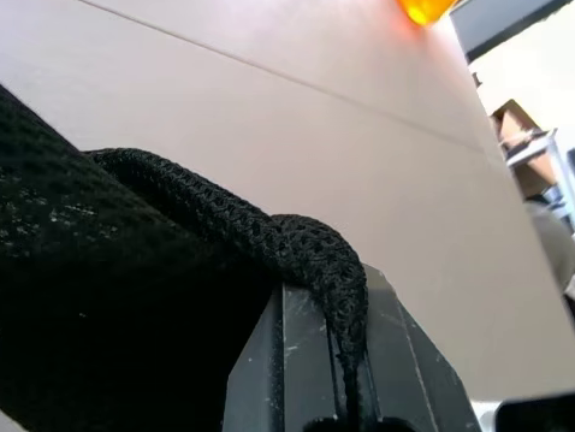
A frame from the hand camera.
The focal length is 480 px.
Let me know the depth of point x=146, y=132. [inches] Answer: 9.0in
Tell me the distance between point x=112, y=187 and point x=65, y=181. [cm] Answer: 0.8cm
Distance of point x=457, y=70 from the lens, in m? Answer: 0.703m
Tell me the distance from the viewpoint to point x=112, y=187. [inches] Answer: 3.2in
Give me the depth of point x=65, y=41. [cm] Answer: 21.4cm
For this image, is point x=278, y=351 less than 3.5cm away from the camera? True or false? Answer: false
